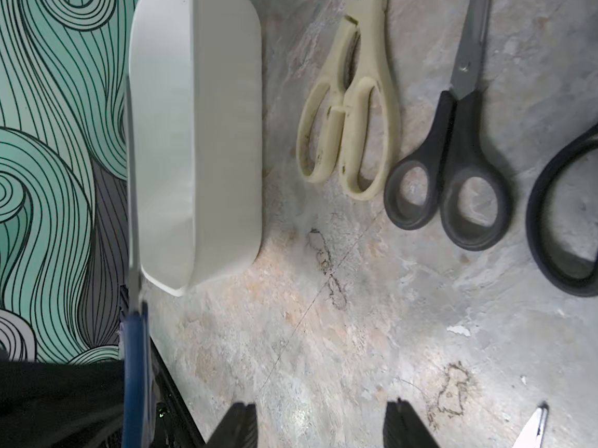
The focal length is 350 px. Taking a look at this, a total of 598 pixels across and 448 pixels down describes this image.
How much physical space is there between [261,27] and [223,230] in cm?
16.1

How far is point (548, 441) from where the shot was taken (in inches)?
5.48

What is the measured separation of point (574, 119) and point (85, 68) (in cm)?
65.2

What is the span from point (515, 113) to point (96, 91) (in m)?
0.63

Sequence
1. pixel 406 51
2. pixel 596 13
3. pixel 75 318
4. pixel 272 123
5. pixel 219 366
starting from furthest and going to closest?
1. pixel 75 318
2. pixel 219 366
3. pixel 272 123
4. pixel 406 51
5. pixel 596 13

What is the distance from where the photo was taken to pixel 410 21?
180mm

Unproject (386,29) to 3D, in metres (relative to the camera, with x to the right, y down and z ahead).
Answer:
(0.049, -0.101, 0.192)

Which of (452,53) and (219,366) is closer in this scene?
(452,53)

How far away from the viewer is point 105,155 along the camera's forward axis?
0.62m

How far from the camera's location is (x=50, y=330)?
66.3cm

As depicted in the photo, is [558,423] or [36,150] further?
[36,150]

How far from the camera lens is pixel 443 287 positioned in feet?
0.57

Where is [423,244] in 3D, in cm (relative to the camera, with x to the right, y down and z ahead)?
(6.6, 1.0, 18.0)

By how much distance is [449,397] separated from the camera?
0.17 m

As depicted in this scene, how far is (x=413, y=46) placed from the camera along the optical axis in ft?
0.59

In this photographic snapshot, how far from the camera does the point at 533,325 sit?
141 millimetres

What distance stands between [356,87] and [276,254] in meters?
0.14

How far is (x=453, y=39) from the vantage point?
0.16 m

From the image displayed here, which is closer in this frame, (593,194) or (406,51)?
(593,194)

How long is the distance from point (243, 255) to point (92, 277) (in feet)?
1.70

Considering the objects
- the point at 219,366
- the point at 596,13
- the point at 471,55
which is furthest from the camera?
the point at 219,366

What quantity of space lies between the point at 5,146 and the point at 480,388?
67.4 centimetres

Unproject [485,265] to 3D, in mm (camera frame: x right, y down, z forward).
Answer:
(85, 18, 156)
